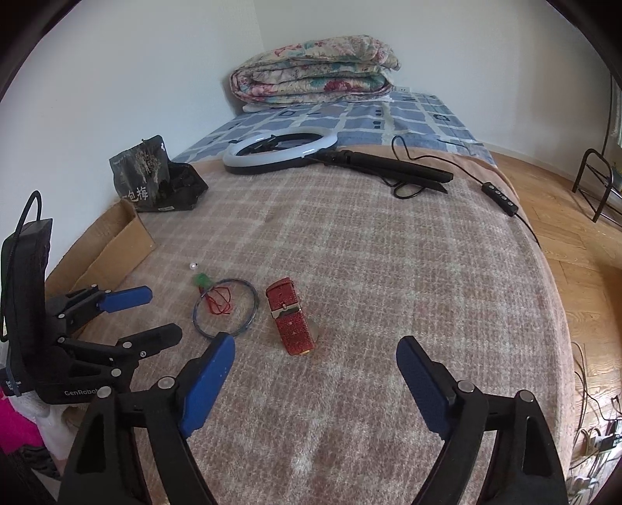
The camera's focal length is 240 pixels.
Compute the depth of the red leather-strap watch at 290,318 in camera coordinates. (in mm)
Its depth is about 153 millimeters.
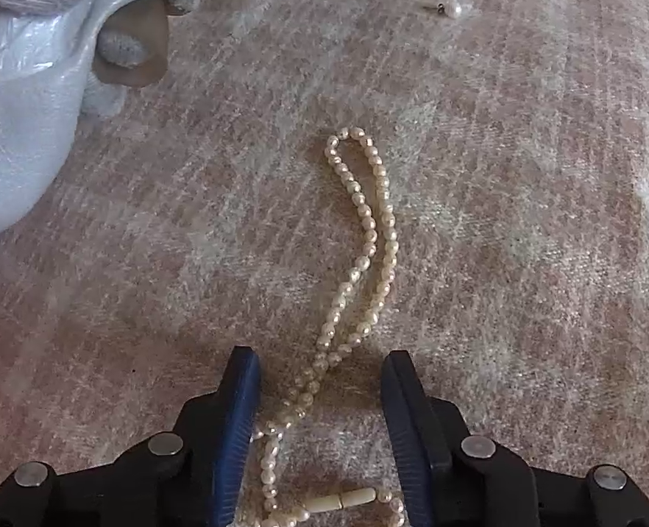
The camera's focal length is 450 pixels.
Compute the depth of the checked blanket at 604,245 in camera coordinates. (in mm)
Its depth is about 131 millimeters.
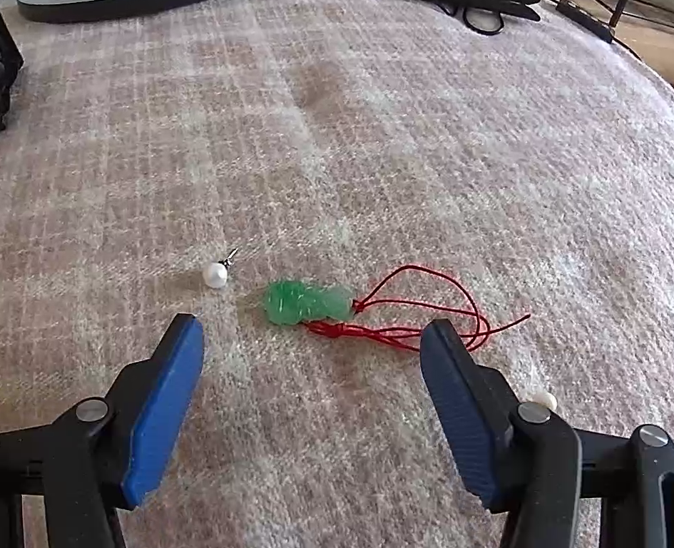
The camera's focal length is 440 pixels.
Compute the depth of the green pendant at 306,300 in camera coordinates. (in mm)
Its depth is about 151 millimeters.
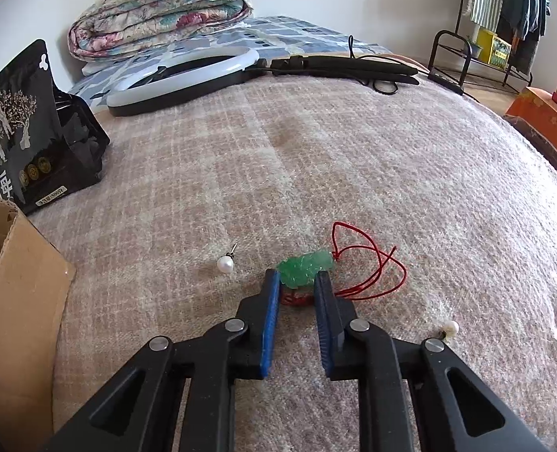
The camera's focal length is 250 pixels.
Compute the depth of the clothes rack at 467,61 in camera coordinates. (in mm)
Its depth is about 955 millimeters.
